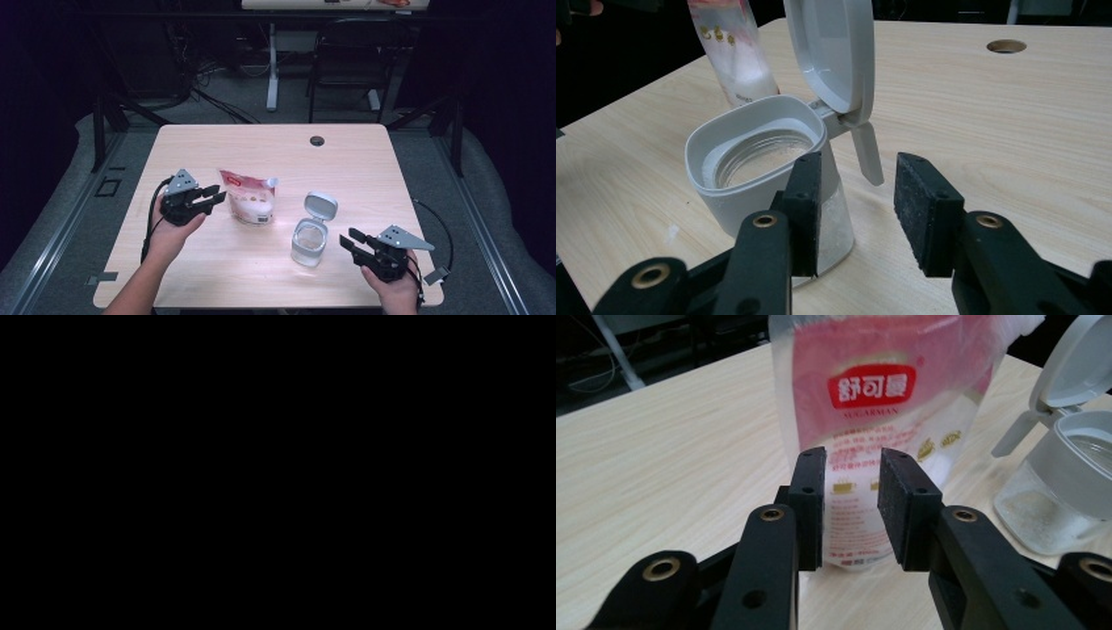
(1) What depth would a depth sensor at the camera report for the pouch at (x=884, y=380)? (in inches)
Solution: 4.6 inches
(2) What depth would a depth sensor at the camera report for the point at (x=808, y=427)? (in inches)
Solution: 5.2 inches
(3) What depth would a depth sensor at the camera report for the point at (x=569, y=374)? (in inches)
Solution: 55.2 inches
